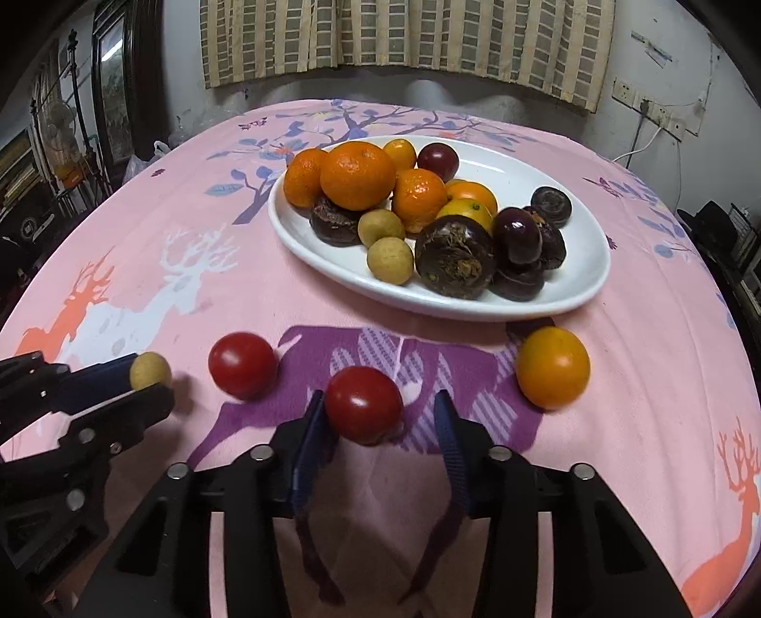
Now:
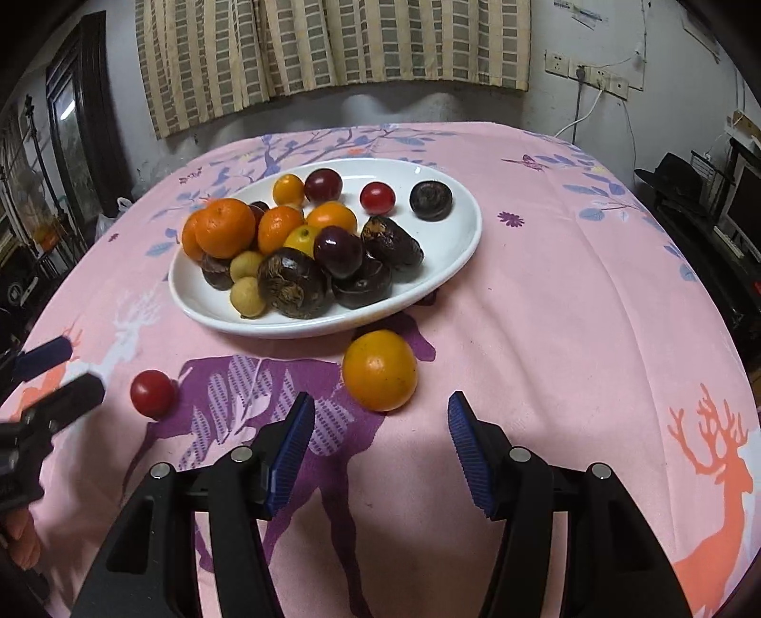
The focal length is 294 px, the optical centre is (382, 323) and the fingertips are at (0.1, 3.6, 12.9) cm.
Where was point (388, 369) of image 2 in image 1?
[574, 369]
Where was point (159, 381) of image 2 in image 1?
[257, 350]
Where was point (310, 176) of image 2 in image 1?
[426, 147]
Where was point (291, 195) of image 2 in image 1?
[404, 162]
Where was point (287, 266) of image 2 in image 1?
[469, 238]
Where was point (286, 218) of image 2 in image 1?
[432, 184]
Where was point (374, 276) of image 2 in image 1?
[538, 270]
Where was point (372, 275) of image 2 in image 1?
[536, 268]
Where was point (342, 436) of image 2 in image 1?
[507, 433]
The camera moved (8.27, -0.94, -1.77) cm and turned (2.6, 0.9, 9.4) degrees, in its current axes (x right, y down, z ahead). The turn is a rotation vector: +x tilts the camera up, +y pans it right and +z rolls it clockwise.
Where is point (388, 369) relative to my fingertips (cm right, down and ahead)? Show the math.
Same point in image 1: (574, 369)
Lens distortion: too large to triangulate
Depth ≈ 12.4 cm
Right of the camera = (x − centre x) × depth ÷ focal length = (388 − 382) × 12.4 ÷ 294 = 0.3 cm
Down from the camera = (y − centre y) × depth ÷ focal length = (369 − 323) × 12.4 ÷ 294 = 1.9 cm
Offset = (right, down, depth) − fingertips = (0.3, 1.9, 12.4) − (0.1, 3.6, 12.9) = (0.2, -1.7, -0.5) cm
Would closing now pinch that exact spot? maybe
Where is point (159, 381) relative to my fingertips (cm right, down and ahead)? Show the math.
Same point in image 1: (257, 350)
Lens distortion: too large to triangulate
Depth ≈ 13.6 cm
Right of the camera ≈ -13.4 cm
Down from the camera ≈ 3.5 cm
Offset = (right, down, depth) − fingertips = (-13.4, 3.5, 13.6) − (0.1, 3.6, 12.9) = (-13.5, -0.1, 0.7) cm
Would closing now pinch that exact spot? no
